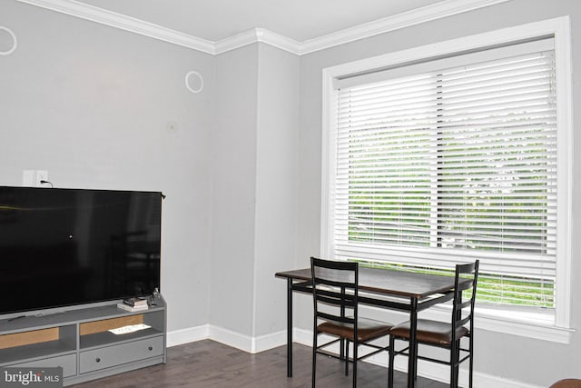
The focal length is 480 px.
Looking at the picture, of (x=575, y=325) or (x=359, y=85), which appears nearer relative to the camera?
(x=575, y=325)

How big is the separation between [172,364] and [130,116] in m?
2.15

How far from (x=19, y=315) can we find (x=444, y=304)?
3.17 m

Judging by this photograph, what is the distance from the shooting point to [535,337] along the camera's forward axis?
3283 millimetres

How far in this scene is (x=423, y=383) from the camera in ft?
12.1

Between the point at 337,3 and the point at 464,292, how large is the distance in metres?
2.49

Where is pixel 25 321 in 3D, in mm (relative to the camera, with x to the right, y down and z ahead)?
(-1878, 902, 3408)

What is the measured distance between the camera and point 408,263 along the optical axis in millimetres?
4020

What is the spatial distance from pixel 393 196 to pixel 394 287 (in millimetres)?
1165

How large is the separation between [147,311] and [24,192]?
51.3 inches

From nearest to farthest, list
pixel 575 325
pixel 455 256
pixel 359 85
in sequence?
pixel 575 325 → pixel 455 256 → pixel 359 85

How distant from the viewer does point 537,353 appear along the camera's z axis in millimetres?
3279

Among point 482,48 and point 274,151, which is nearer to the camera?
point 482,48

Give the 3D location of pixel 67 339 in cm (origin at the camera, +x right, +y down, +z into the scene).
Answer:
(-165, 107, 355)

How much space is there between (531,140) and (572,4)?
3.03ft

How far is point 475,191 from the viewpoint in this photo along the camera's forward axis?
11.9 ft

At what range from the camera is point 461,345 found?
3.64 m

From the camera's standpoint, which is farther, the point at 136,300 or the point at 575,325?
the point at 136,300

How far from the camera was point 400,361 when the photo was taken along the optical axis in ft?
13.0

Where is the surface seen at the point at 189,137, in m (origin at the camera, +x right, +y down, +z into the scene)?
(-0.98, -0.55, 4.66)

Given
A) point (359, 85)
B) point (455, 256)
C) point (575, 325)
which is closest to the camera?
point (575, 325)

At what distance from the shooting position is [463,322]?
10.6 ft

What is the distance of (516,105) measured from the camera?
11.4ft
